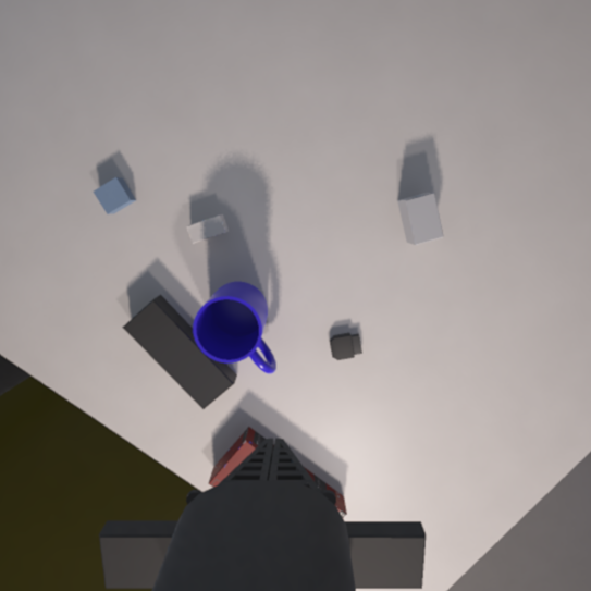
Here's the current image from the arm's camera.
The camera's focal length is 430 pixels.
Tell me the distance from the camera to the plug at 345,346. 49.2 cm
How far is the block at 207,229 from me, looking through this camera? 45.7 cm
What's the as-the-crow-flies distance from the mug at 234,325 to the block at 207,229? 11.4 cm
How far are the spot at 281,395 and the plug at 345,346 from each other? 9.9 cm
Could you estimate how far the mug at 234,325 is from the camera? 49.5 cm
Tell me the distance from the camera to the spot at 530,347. 50.3 cm
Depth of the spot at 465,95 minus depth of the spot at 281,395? -6.8 cm
